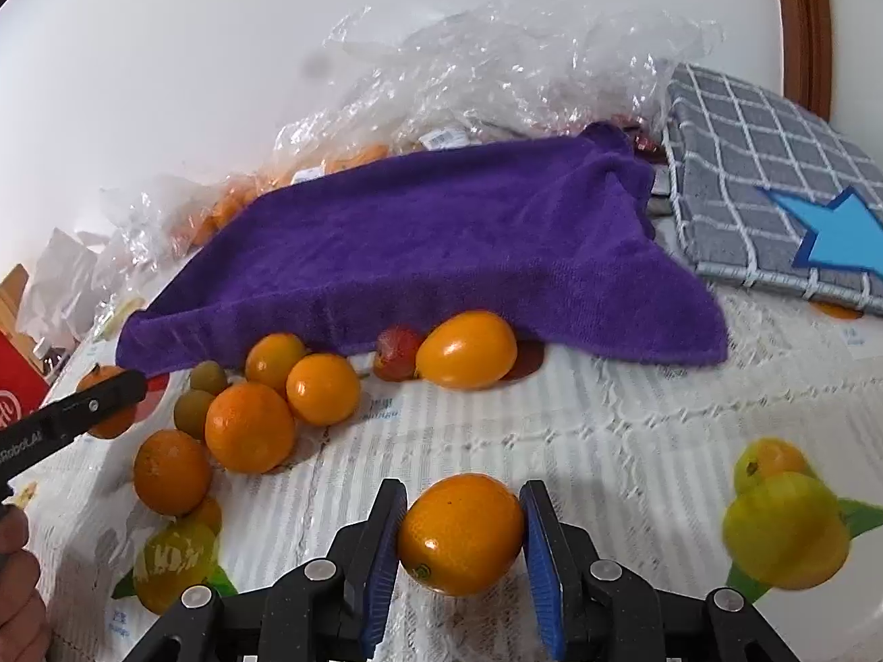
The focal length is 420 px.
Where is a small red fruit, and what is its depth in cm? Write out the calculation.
Position in the image: (398, 344)
Opposite edges: (391, 381), (401, 328)
Size in the image = sqrt((401 - 391)^2 + (381 - 328)^2) = 54 px
Physical size ≈ 2.4 cm
Distance = focal length * physical size / size in the image = 420 * 2.4 / 54 = 18.7 cm
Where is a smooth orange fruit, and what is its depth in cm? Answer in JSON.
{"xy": [461, 534], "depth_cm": 9.5}
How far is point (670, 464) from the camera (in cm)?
13.6
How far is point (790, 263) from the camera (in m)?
0.164
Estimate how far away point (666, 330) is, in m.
0.159
